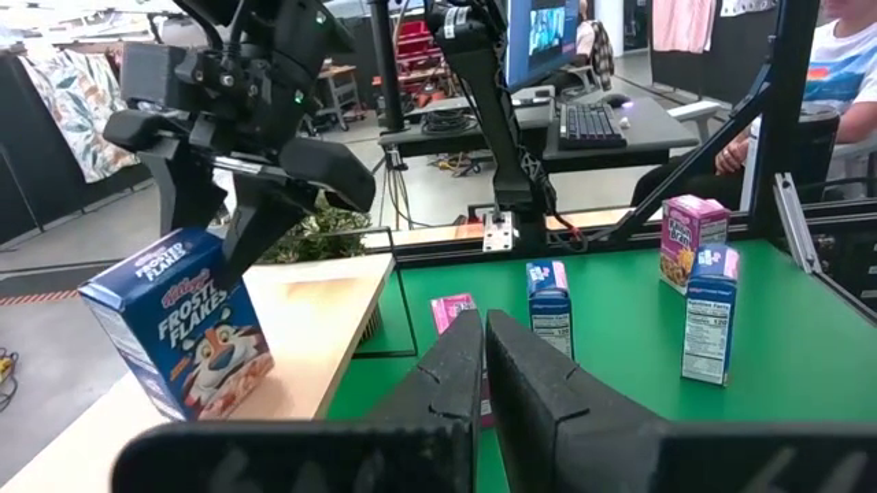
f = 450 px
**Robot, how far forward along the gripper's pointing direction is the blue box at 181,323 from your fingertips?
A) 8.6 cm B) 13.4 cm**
B

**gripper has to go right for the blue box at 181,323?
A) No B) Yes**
A

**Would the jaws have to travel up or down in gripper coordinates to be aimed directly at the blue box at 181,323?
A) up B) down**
B

